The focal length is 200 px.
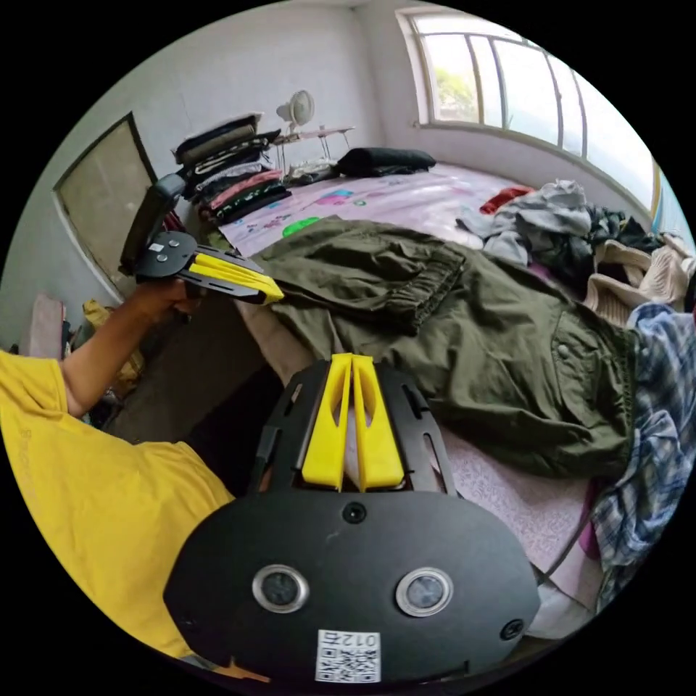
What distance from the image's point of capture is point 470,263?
306 mm

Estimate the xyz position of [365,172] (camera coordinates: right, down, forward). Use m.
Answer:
(0.134, -1.280, 1.101)

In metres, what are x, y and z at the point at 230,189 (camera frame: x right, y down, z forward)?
(-0.632, -0.891, 0.784)

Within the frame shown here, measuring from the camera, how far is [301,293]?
1.008 feet

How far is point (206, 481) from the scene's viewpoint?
0.301m

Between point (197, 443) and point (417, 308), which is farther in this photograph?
point (197, 443)

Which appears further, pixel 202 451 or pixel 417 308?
pixel 202 451

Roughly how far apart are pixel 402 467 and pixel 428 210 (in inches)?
32.43

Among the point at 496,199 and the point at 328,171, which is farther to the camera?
the point at 328,171

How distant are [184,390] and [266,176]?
5.457 ft

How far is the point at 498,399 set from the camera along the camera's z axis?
18.2cm

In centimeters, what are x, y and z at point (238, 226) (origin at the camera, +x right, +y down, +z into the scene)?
(-52.9, -62.0, 80.0)

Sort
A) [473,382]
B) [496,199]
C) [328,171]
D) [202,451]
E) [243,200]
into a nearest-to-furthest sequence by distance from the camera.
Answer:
[473,382] → [202,451] → [496,199] → [243,200] → [328,171]

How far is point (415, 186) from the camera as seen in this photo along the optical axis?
2.762ft

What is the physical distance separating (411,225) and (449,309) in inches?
15.63

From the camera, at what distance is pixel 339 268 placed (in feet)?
1.187

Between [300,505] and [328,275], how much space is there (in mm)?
335

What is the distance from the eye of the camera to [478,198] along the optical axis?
71.9 centimetres

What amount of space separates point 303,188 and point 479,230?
1.237 meters

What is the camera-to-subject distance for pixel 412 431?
0.071m

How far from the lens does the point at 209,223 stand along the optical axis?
1.061 m

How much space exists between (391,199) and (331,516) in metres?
0.964

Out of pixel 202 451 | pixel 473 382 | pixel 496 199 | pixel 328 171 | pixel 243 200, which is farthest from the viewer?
pixel 328 171
